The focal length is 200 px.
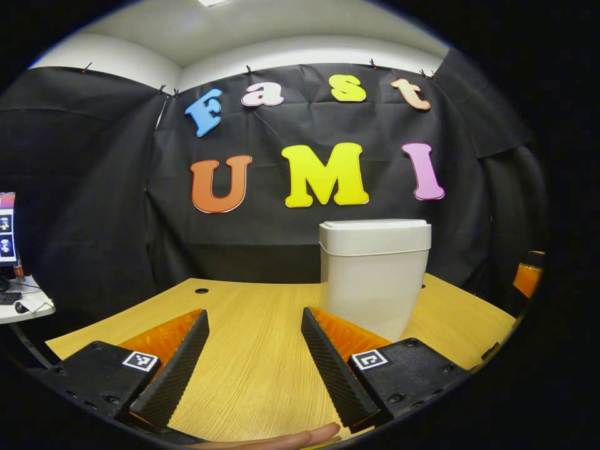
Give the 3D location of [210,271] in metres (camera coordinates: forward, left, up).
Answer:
(0.732, 0.359, -0.217)

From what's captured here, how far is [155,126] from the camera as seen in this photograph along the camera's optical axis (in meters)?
0.740

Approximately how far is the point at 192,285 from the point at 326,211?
1.979 feet

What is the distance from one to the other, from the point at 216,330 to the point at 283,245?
434 millimetres

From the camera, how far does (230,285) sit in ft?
2.211

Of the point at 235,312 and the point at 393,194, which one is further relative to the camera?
the point at 393,194

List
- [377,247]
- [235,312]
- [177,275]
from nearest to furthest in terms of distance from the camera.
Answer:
[377,247] < [235,312] < [177,275]

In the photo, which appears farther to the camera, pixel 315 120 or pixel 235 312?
pixel 315 120

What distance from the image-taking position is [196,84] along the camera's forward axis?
2.589ft

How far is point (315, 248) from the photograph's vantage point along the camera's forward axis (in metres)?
0.733

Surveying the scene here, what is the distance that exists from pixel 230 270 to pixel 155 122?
0.984 meters

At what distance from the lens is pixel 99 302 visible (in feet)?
1.411

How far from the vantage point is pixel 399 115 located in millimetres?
726

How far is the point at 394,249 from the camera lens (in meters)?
0.271

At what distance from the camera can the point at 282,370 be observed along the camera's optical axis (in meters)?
0.249

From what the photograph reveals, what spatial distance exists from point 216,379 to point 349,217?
70.2cm

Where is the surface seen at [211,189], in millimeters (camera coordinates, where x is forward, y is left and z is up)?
(751, 358, 173)

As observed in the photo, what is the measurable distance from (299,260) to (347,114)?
2.456 ft

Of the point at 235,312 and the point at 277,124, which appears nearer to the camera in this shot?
the point at 235,312

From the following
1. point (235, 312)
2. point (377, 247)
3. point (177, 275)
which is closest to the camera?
point (377, 247)

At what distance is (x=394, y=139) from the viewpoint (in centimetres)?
73.8

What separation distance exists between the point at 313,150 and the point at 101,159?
3.023ft

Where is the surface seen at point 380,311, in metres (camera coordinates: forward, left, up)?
(0.291, -0.144, -0.160)
